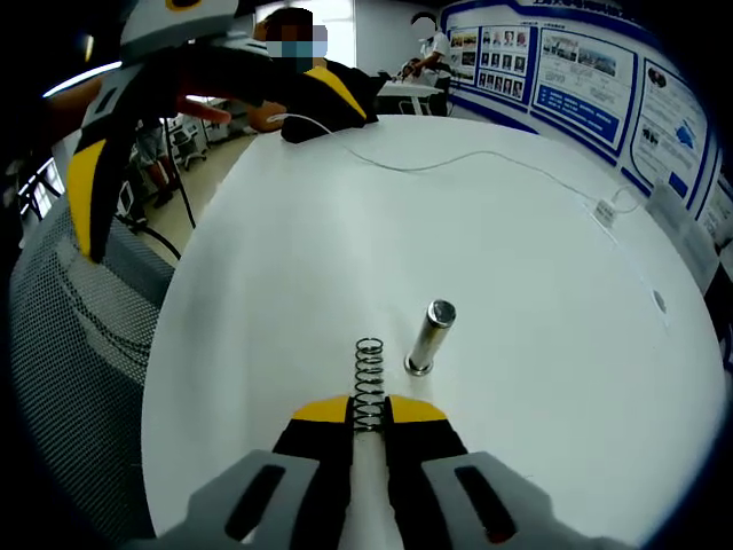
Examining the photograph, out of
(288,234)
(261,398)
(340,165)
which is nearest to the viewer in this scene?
(261,398)

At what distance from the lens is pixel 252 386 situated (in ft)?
0.405

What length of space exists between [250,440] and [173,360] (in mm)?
89

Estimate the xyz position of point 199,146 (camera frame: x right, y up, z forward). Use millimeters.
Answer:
(-2876, 2313, 2817)

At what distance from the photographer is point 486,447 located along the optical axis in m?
0.099

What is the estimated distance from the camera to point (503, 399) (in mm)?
116

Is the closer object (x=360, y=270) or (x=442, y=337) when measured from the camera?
(x=442, y=337)

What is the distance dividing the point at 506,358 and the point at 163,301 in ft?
0.994

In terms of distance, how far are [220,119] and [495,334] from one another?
267 mm

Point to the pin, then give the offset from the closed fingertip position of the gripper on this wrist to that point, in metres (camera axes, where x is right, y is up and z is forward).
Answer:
(430,334), offset (0.020, 0.041, -0.031)

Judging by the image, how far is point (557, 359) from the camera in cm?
12.8

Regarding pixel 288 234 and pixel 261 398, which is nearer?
pixel 261 398

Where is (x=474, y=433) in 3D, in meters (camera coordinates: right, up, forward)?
(0.057, -0.083, 0.105)

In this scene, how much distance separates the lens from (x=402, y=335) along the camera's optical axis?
14.7 centimetres

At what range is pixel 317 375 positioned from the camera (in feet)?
0.428

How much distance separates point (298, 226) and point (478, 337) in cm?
18.1

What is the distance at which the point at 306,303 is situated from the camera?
163 millimetres

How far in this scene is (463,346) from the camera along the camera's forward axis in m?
0.140

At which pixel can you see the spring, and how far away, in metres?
(369, 376), 0.130 metres
